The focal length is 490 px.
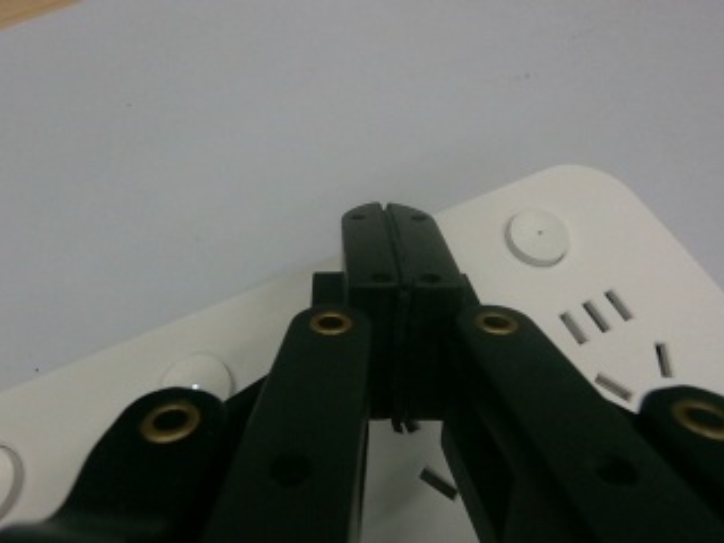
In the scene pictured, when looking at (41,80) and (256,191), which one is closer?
(256,191)

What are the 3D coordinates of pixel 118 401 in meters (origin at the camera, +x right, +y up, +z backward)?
(-0.049, -0.026, -0.097)

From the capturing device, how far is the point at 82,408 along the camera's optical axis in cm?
9.6

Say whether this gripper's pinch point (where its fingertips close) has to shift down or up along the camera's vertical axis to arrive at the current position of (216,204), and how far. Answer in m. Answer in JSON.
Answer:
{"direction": "up", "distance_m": 0.024}

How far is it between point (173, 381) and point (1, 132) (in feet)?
0.453

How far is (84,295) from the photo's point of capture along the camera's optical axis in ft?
0.468

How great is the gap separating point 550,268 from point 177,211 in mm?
114

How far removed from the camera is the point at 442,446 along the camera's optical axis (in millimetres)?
89

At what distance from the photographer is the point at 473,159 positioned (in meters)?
0.176

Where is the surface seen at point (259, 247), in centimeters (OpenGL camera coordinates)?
(-3.2, 0.7, -15.3)

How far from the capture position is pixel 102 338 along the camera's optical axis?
0.136m

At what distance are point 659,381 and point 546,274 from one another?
0.033m

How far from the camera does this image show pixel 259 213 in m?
0.159

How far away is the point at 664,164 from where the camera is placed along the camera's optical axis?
17.8 cm

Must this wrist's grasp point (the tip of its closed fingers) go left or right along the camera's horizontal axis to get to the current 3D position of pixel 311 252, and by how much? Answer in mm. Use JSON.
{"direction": "left", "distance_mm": 23}

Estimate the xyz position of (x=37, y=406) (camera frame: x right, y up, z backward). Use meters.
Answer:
(-0.066, -0.027, -0.097)

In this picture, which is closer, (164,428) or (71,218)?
(164,428)

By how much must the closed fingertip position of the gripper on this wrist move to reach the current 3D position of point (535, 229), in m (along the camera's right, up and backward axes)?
(0.035, 0.012, -0.009)

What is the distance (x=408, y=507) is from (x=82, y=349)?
0.325 feet

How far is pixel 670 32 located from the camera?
213mm

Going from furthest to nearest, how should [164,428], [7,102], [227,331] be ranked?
[7,102] → [227,331] → [164,428]

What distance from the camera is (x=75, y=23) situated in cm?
20.4

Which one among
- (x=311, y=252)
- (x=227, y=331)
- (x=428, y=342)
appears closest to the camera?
(x=428, y=342)

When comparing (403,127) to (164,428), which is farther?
(403,127)

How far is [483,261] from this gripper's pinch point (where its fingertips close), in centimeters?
2.3

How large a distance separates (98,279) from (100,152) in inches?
2.03

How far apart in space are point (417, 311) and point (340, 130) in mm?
116
